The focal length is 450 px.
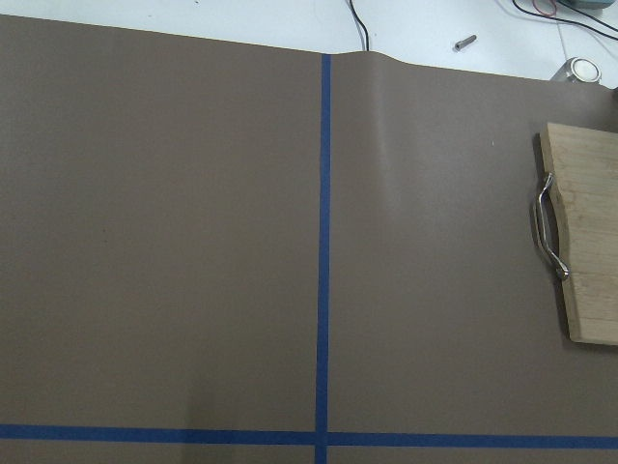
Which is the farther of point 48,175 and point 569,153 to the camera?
point 569,153

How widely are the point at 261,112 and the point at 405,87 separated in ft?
0.547

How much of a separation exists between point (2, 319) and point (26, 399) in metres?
0.068

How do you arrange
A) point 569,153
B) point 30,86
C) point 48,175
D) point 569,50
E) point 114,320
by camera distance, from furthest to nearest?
point 569,50 → point 569,153 → point 30,86 → point 48,175 → point 114,320

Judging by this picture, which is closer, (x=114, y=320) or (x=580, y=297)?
(x=114, y=320)

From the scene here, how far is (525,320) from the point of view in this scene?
42.7 cm

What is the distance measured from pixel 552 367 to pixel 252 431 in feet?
0.913

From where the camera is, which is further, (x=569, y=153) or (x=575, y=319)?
(x=569, y=153)

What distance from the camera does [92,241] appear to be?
0.395 metres

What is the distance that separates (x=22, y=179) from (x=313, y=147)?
10.73 inches

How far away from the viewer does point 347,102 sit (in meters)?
0.486

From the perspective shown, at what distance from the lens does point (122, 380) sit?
359 mm

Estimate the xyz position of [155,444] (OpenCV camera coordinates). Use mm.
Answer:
(-119, 162, 347)

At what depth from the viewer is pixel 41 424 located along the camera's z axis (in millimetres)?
340

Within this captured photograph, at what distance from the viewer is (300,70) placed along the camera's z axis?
0.494 metres

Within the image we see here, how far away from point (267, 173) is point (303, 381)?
19.8cm

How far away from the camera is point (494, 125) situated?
0.505 meters

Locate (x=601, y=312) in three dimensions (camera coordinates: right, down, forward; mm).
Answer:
(277, 74, 425)

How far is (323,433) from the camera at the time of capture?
36.7 centimetres

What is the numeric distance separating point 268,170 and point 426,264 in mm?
179

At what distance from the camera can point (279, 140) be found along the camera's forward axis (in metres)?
0.458

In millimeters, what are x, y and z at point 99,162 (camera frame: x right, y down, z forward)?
(-197, -67, 422)

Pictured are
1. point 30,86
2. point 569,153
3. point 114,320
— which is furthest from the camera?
point 569,153
